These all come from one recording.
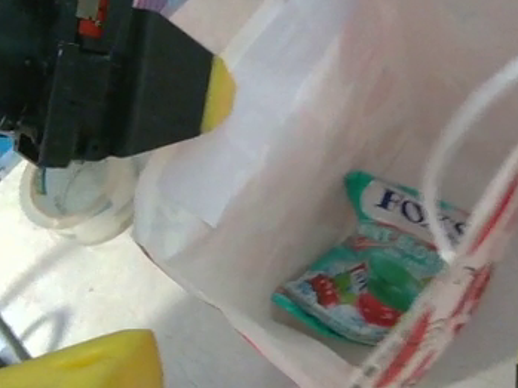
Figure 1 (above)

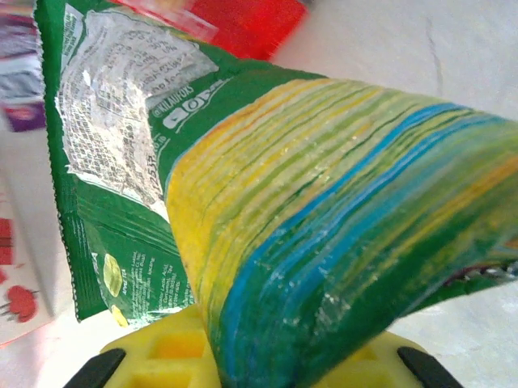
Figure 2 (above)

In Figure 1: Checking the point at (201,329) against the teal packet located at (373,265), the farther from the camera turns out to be the point at (201,329).
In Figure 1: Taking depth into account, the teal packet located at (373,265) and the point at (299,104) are 17.1 cm apart.
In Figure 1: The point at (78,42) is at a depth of 20.1 cm.
